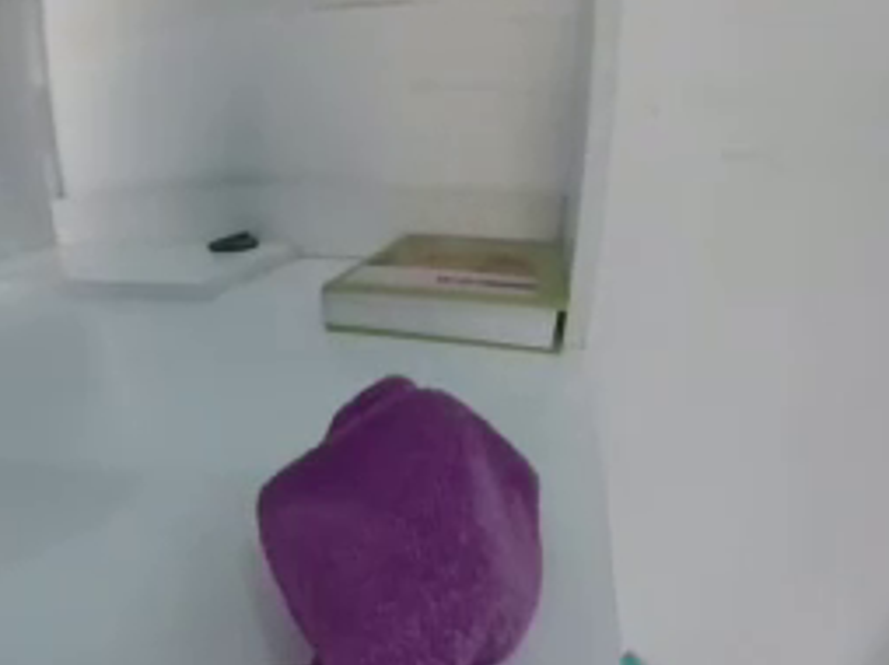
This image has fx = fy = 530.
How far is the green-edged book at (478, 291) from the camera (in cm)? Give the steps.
Physical size ~ 15.4 cm
Opposite edges: (331, 280), (565, 298)
Size in pixels = sqrt((565 - 331)**2 + (298 - 280)**2) = 235 px
Distance = focal length * physical size / size in pixels = 530 * 15.4 / 235 = 34.7 cm
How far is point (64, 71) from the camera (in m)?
0.575
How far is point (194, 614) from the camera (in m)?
0.145
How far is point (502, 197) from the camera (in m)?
0.516
